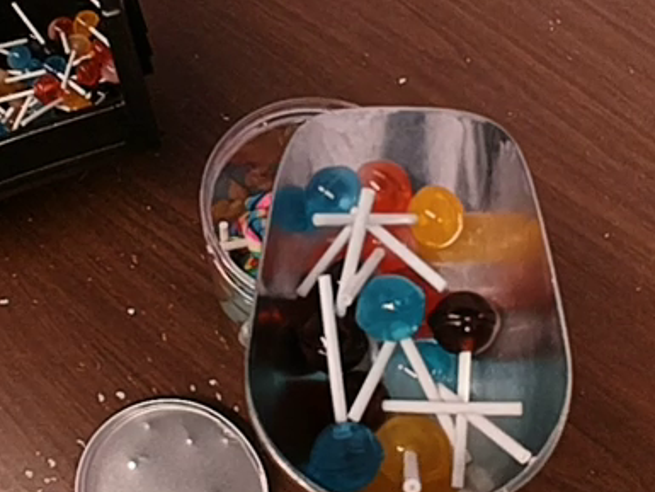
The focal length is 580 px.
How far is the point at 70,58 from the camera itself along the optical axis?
0.267 meters

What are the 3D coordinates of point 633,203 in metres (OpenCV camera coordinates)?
(0.195, -0.027, 0.332)

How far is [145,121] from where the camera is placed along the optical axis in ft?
0.788

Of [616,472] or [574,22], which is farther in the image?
[574,22]

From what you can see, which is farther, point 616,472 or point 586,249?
point 586,249

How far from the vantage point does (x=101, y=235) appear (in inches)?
11.49

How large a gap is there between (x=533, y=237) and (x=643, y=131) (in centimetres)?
30.8

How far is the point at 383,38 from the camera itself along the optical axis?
0.370 metres

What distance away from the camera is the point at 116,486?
9.36 inches

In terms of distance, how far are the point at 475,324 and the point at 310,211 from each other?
0.149 feet

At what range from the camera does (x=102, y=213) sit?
0.975 feet

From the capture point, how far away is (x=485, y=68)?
1.206 ft

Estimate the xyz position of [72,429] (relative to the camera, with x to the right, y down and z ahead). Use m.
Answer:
(-0.123, 0.086, 0.248)

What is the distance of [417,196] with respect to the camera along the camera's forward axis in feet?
0.447

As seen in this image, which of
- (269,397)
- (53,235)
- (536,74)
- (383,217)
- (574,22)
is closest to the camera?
(269,397)

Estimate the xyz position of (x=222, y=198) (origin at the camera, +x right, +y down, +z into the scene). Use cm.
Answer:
(-3.8, -1.7, 20.8)

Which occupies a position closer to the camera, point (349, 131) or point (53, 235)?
point (349, 131)

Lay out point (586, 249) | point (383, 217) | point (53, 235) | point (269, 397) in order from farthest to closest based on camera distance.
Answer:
point (586, 249)
point (53, 235)
point (383, 217)
point (269, 397)

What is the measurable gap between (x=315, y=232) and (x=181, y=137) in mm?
215

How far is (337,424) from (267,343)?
0.82 inches

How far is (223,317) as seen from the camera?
0.279 m

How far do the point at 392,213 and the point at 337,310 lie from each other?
2.8 cm

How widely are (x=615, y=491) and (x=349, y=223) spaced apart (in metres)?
0.228
